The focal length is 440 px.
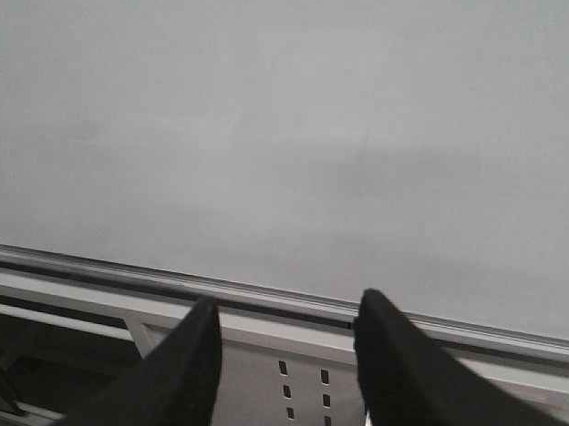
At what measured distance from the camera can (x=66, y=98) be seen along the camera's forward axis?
11.00 inches

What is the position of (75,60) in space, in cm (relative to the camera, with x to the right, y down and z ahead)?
(-12.1, -8.8, 26.0)

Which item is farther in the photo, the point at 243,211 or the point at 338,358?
the point at 338,358

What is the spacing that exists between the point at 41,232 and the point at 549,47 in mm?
376

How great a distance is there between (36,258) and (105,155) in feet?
0.52

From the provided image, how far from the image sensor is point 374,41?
0.685ft

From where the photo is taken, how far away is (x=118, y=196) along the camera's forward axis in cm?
32.3

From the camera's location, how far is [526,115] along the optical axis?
0.21m

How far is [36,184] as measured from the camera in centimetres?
33.8

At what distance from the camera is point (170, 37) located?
0.24 meters

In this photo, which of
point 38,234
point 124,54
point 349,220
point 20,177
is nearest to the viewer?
point 124,54

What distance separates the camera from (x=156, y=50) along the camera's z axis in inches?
9.54

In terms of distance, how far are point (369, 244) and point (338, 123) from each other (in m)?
0.09

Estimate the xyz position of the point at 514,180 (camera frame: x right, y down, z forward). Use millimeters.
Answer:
(121, -17, 234)

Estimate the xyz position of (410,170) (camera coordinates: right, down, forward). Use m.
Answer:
(0.070, -0.023, 0.246)

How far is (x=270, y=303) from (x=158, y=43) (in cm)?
20.6

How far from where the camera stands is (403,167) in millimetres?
247

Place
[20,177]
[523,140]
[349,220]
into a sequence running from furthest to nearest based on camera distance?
[20,177] → [349,220] → [523,140]

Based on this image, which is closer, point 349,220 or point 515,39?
point 515,39

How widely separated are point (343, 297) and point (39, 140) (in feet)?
0.79

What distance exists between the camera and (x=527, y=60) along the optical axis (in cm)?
19.7

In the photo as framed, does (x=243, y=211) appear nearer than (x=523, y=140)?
No

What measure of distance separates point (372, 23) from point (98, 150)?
195mm
